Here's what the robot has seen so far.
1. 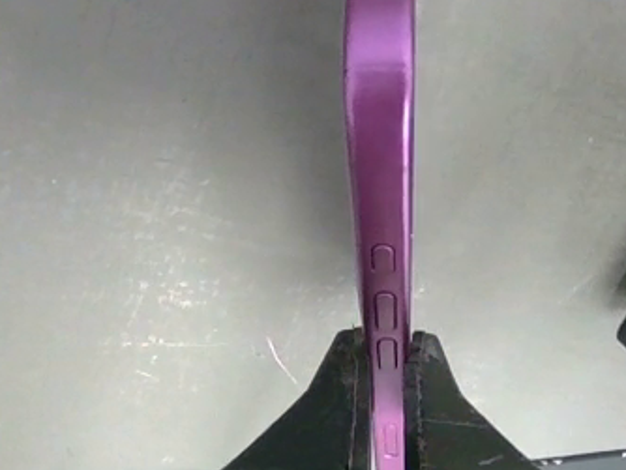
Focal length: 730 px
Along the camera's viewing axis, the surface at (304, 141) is 18.5 centimeters out.
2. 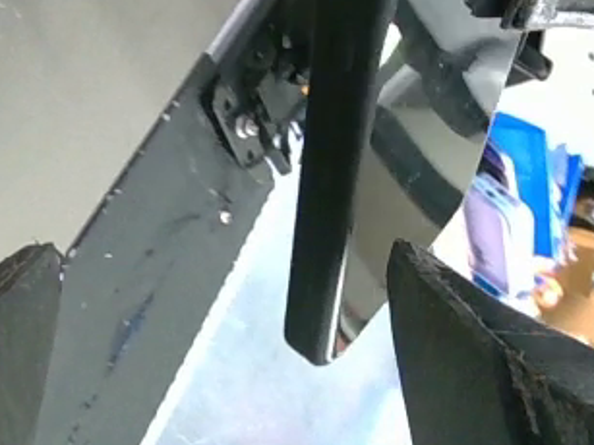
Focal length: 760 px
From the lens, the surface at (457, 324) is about 10.8 centimeters away.
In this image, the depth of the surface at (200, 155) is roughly 41.0 centimeters.
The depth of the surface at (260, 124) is 44.3 centimeters.
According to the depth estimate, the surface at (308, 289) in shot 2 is 16.8 centimeters from the camera.
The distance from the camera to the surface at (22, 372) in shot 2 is 12.2 centimeters.
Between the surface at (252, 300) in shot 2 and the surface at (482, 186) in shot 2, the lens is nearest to the surface at (252, 300) in shot 2.
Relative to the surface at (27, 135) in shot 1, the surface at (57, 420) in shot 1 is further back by 5.6 centimeters.
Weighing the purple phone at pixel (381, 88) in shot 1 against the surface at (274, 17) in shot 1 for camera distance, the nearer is the purple phone at pixel (381, 88) in shot 1.
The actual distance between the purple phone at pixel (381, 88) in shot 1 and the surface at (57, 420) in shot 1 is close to 17.2 centimeters.
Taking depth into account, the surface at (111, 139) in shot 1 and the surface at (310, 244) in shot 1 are 6.4 centimeters apart.
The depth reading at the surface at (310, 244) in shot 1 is 20.7 centimeters.
